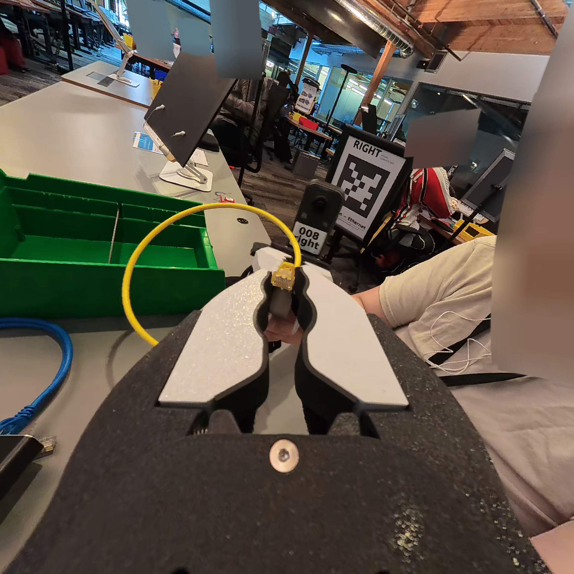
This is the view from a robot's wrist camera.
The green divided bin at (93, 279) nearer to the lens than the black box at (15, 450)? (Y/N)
N

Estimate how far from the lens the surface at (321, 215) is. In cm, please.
27.2cm

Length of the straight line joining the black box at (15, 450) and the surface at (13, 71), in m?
5.425m

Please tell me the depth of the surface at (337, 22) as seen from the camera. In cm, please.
491.3cm

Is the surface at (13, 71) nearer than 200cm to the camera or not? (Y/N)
N

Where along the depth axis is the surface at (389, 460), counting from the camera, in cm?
4.9cm

